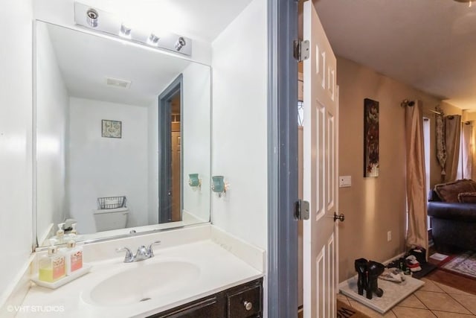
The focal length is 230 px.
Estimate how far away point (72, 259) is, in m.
1.036
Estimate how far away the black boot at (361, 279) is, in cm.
208.8
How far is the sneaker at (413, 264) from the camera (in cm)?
260.7
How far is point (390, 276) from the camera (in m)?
2.344
